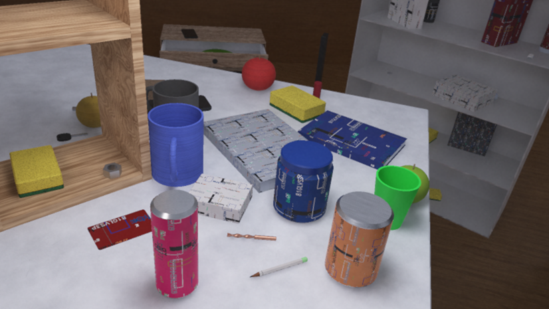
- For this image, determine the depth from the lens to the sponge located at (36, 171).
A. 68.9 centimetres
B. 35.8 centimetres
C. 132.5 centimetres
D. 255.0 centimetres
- A
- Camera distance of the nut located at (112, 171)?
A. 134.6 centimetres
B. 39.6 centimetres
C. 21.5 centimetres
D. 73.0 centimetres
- D
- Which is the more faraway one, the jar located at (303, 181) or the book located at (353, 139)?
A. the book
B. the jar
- A
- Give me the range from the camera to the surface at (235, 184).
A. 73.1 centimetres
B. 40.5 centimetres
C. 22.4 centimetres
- A
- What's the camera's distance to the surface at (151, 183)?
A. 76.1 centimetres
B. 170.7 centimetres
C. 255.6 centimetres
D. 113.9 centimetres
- A
